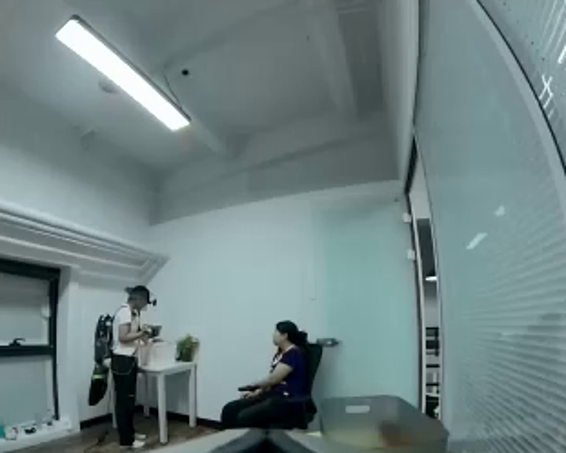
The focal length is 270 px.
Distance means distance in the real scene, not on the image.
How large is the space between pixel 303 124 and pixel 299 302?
2147 mm

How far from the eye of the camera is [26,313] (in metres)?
2.229

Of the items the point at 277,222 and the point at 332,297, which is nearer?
the point at 332,297

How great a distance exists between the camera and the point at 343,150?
3.122 m

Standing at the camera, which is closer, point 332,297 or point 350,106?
point 332,297

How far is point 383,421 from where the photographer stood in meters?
0.702

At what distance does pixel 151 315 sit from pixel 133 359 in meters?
1.096

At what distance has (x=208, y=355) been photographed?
2794 millimetres

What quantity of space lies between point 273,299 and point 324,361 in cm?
80.9

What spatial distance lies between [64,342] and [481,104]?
3.748 metres

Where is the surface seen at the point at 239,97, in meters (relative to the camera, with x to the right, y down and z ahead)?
(-0.463, -1.447, 3.040)

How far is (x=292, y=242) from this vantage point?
2.857 m

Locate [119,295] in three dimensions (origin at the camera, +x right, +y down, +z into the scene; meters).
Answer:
(-2.144, 0.817, 3.165)

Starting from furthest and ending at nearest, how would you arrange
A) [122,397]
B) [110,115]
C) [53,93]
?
1. [110,115]
2. [53,93]
3. [122,397]

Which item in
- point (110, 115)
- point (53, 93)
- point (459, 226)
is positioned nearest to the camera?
point (459, 226)

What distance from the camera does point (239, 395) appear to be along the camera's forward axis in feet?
8.262

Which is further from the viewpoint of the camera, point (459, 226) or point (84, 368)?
point (84, 368)

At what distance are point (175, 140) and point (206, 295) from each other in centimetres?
205.3

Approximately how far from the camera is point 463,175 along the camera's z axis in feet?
3.279

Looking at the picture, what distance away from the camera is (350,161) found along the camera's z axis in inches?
119.71

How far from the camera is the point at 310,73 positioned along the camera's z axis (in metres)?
2.839

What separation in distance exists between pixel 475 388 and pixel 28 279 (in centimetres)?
390.4

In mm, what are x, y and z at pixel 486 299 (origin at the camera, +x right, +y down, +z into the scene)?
(692, 208, 794)
